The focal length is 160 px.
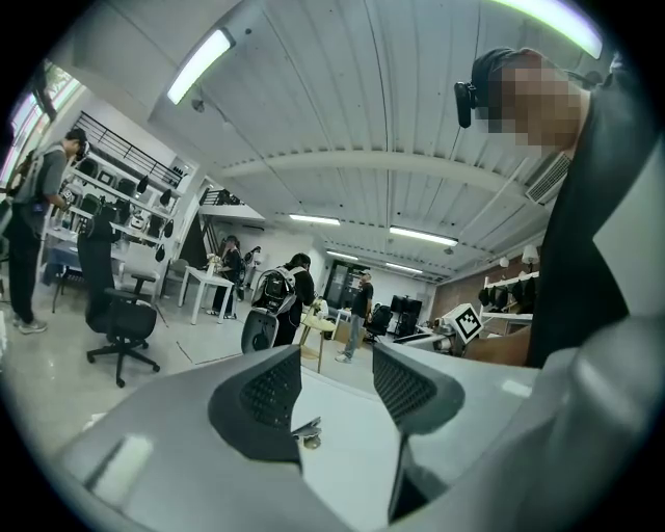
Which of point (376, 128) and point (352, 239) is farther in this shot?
point (352, 239)

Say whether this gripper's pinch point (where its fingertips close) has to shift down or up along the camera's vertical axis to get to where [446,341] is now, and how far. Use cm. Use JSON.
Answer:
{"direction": "down", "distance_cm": 10.4}

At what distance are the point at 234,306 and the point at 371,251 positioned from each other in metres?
3.844

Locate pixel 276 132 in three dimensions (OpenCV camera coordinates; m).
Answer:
(-0.747, -1.772, 1.639)

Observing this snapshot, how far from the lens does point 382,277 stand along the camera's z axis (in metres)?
4.489

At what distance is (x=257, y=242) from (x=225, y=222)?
177.2 cm

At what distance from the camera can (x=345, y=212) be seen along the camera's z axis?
3341 millimetres

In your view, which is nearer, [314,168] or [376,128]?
[376,128]

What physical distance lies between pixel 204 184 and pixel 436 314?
1103.7 cm

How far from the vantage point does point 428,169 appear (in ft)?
4.651

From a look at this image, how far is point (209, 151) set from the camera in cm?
210.7

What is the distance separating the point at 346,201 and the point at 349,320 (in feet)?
8.849

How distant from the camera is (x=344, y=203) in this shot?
2.987 meters

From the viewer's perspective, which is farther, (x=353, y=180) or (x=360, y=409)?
(x=353, y=180)

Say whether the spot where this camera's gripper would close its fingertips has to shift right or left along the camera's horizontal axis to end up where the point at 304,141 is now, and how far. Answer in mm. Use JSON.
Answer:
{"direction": "left", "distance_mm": 385}

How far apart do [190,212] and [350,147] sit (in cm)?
467.3

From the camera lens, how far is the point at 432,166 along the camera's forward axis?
54.38 inches

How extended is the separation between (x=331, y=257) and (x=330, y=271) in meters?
0.440

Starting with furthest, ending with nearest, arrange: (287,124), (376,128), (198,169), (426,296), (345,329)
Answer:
(426,296) → (345,329) → (198,169) → (287,124) → (376,128)

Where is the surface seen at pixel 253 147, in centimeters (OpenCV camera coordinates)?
(-122.7, -182.5, 190.4)

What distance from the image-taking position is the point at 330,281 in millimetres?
4594

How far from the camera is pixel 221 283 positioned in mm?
2161

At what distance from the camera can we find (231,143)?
1.920 metres

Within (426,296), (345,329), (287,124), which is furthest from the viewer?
(426,296)

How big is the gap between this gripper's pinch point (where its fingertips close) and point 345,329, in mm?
3763

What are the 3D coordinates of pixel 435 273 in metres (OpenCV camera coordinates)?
(3.025, 0.213, 4.191)

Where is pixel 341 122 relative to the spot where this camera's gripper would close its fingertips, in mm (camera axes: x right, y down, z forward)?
(75, -1617, 1236)
